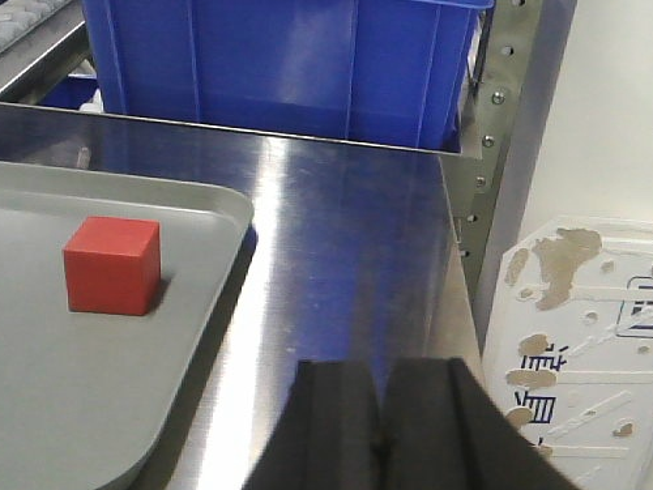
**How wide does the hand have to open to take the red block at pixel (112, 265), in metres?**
0.044 m

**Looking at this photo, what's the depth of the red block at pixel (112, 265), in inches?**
11.8 in

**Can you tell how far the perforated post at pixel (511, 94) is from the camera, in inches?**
27.4 in

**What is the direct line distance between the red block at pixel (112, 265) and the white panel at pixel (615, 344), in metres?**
0.793 m

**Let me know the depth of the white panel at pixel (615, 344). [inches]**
36.6 in

